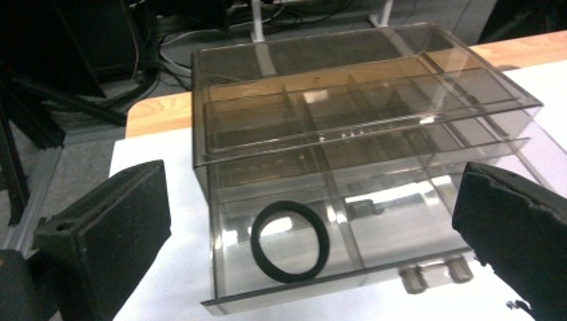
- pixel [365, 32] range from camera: 26.6 cm
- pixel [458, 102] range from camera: 24.1 cm
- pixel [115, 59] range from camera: 130.6 cm
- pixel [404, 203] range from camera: 26.8 cm
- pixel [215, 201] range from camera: 17.5 cm
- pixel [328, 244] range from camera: 16.7 cm
